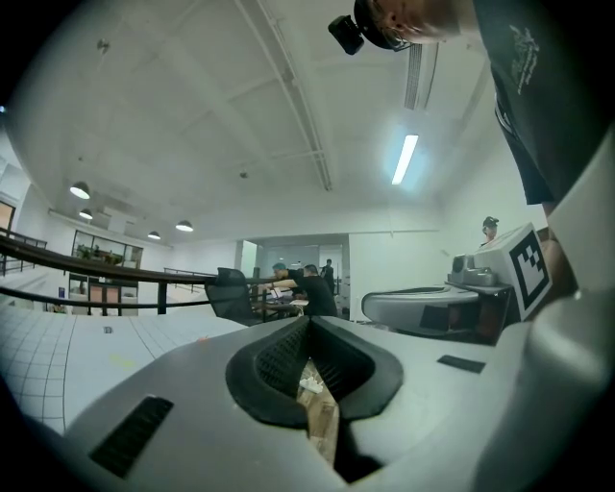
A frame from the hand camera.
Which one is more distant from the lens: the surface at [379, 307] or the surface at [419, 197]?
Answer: The surface at [419, 197] is deeper.
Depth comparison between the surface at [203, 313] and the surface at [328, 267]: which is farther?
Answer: Probably the surface at [328, 267].
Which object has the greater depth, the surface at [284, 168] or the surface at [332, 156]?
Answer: The surface at [284, 168] is deeper.
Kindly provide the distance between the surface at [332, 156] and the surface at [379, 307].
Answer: Looks like 321 centimeters.
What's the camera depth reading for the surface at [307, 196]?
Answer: Its depth is about 381 centimeters.
